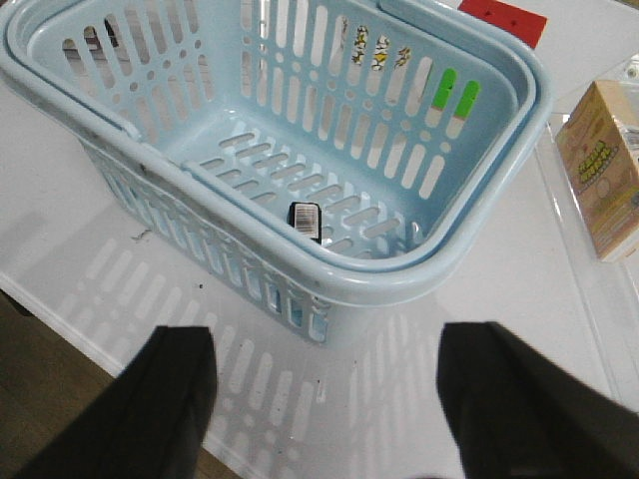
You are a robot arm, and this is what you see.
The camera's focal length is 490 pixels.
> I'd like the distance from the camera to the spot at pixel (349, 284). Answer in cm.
22.3 centimetres or so.
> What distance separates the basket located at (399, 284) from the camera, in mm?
The depth is 224 millimetres.
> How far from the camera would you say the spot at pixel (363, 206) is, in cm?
Depth: 46.8 centimetres.
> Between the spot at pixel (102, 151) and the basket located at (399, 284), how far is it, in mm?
178 millimetres
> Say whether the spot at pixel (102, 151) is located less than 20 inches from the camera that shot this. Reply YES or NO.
YES
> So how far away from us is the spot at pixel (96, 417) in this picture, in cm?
Roughly 8.2 centimetres from the viewpoint.
